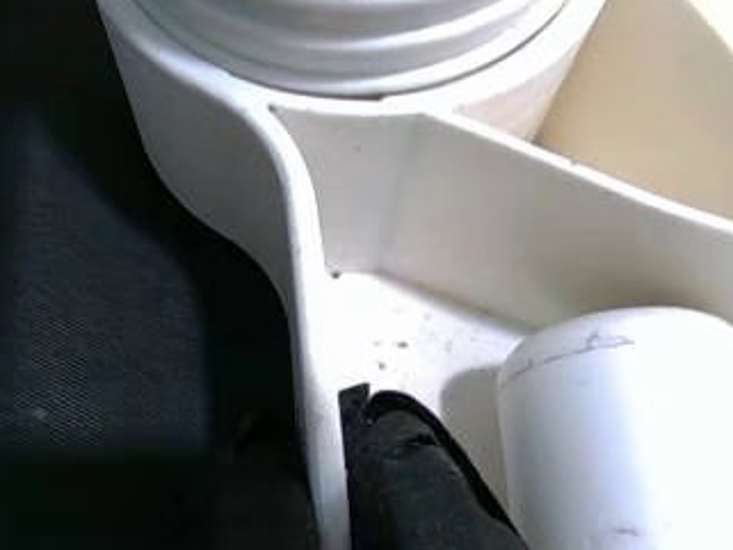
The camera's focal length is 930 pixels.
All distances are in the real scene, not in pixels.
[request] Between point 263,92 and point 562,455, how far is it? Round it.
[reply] 0.05 metres.
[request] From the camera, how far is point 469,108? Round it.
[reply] 0.11 metres.
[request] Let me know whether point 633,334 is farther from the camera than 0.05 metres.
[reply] Yep.
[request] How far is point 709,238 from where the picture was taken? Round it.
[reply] 0.11 metres.
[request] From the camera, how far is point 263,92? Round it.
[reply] 0.10 metres.
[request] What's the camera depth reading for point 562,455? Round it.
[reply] 0.11 metres.
